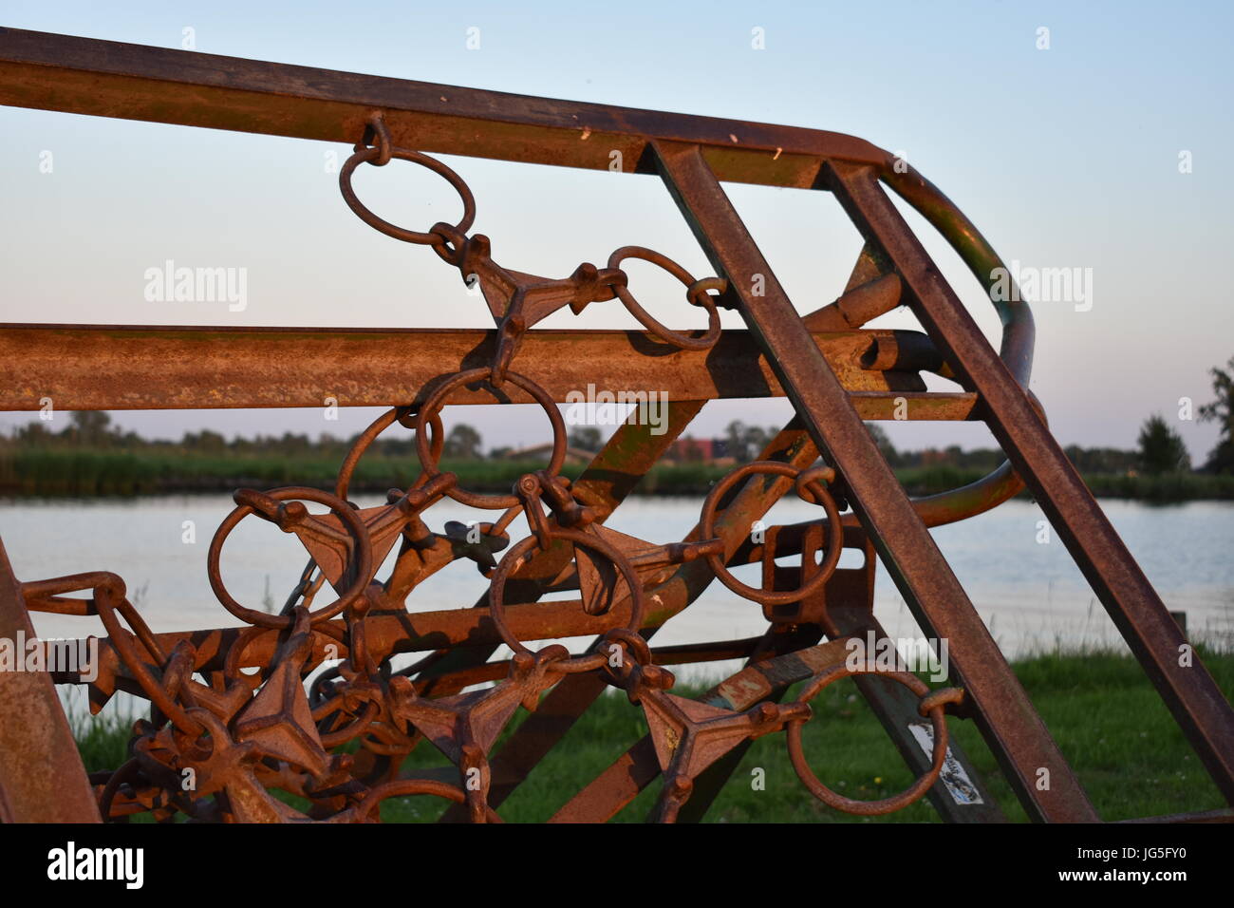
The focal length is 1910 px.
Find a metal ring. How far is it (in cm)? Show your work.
Pixel: (320, 613)
Opposite edges: (210, 579), (370, 540)
Size in the image = √((370 − 210)² + (579 − 540)²) = 165 px
Real size ≈ 10.2 cm
Depth = focal length × real size / size in the image = 1910 × 10.2 / 165 = 118.1 cm
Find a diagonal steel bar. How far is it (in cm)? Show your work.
Pixel: (875, 498)
Opposite edges: (658, 142), (1073, 820)
Size in the image = √((1073 − 658)² + (820 − 142)²) = 795 px
Real size ≈ 51.6 cm
Depth = focal length × real size / size in the image = 1910 × 51.6 / 795 = 124.0 cm
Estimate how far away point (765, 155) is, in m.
1.360
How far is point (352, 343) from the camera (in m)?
1.202
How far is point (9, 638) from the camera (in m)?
1.032
